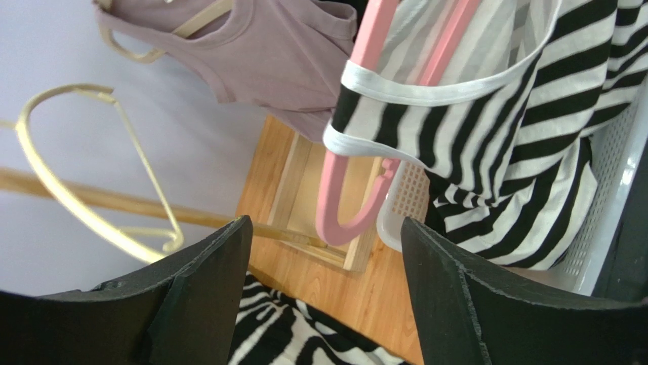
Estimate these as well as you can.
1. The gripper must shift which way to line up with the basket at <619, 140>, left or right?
From what I can see, right.
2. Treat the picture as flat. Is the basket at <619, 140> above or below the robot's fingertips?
In the picture, the basket at <619, 140> is above the robot's fingertips.
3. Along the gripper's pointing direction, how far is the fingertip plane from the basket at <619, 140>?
Looks like 200 mm.
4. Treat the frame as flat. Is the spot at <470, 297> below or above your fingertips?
The spot at <470, 297> appears below the fingertips in the frame.
